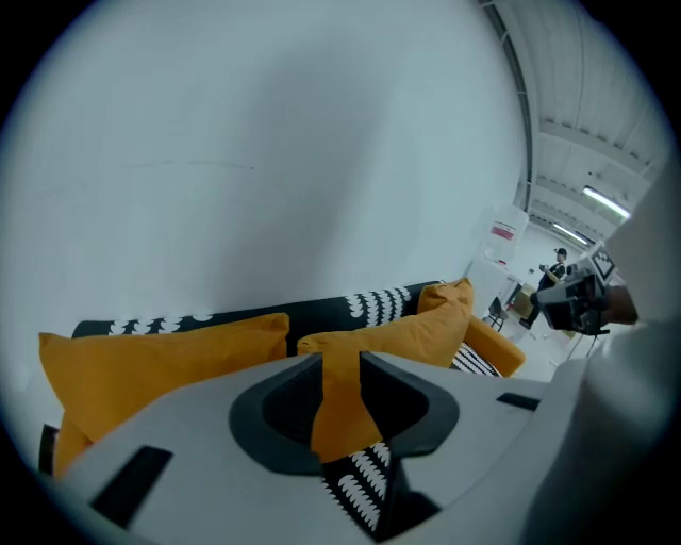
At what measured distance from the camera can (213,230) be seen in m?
0.226

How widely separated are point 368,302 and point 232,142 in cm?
50.7

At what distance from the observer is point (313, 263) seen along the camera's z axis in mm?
371

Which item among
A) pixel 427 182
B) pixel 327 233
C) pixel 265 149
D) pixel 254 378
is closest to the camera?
pixel 254 378

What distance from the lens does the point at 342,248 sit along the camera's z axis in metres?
0.396

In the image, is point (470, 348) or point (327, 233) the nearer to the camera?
point (327, 233)

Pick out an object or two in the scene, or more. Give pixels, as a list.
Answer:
- cushion (383, 335)

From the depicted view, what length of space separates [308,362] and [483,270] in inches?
58.25

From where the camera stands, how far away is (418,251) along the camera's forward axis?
1.963 ft

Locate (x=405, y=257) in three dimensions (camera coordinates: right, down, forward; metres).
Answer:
(0.244, -0.061, 0.566)

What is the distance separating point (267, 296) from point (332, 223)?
0.221 metres

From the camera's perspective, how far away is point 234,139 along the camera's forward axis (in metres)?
0.178

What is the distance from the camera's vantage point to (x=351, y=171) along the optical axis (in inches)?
12.19

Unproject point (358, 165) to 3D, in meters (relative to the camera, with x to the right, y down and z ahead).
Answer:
(0.039, -0.234, 0.308)

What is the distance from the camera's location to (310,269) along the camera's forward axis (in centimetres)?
37.5

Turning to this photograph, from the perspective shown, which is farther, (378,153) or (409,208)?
(409,208)

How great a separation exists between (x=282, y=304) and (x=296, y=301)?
37 mm

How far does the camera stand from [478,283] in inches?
41.62
